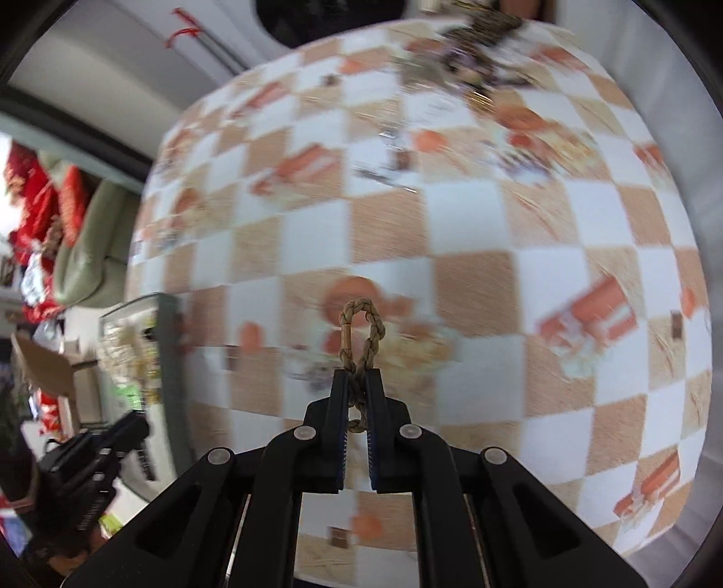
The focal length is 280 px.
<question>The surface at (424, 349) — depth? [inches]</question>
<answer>approximately 7.8 in</answer>
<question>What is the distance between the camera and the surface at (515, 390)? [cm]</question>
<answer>approximately 17.2 cm</answer>
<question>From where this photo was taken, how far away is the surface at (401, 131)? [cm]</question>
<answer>approximately 22.7 cm</answer>
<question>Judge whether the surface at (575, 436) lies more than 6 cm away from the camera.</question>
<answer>yes</answer>
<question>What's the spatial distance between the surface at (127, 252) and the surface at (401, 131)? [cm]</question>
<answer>approximately 111.8 cm</answer>
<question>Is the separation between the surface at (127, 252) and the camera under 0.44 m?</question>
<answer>no</answer>
